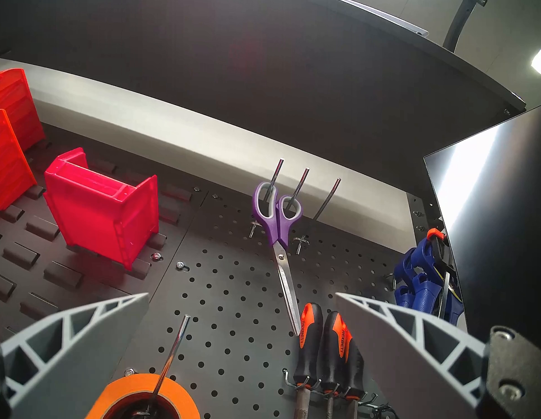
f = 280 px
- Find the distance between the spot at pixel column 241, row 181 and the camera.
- Approx. 68.8 cm.
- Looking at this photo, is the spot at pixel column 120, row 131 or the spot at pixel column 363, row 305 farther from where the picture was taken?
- The spot at pixel column 120, row 131.
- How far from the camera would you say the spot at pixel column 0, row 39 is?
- Approx. 49.8 cm.
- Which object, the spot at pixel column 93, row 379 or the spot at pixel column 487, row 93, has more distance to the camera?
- The spot at pixel column 487, row 93.
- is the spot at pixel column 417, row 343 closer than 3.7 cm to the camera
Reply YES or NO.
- NO.
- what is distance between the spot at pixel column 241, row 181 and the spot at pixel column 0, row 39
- Approx. 74.2 cm.
